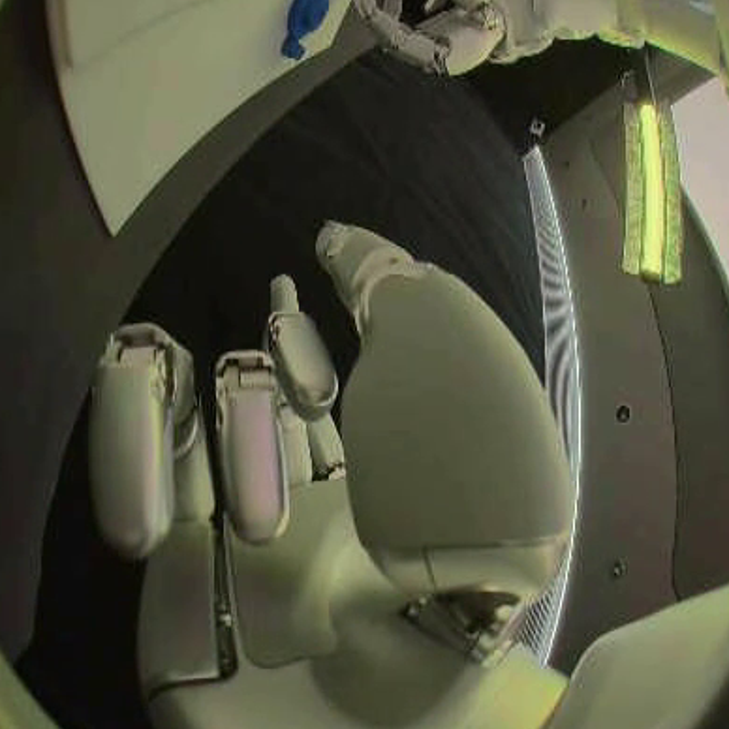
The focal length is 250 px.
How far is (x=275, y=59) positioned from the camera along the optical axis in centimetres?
17.7

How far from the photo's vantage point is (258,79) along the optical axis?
17.9 cm

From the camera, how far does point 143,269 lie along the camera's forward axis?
0.193 m

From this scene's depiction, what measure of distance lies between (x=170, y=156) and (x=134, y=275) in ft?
0.355

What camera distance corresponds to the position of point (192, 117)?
132mm

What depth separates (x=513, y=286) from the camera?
1.451 metres

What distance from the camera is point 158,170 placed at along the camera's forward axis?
133 mm

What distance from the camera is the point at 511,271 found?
1.464 m

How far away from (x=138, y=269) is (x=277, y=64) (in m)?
0.235

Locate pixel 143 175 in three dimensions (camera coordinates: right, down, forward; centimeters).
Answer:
(-16.2, -10.6, 11.8)

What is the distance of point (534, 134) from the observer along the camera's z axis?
6.530 ft

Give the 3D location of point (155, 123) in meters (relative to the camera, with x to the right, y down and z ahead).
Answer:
(-0.138, -0.123, 0.098)

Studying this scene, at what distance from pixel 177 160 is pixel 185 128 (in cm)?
2.6

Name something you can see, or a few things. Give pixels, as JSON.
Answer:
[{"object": "long glowing yellow-green light strip", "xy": [654, 190]}]
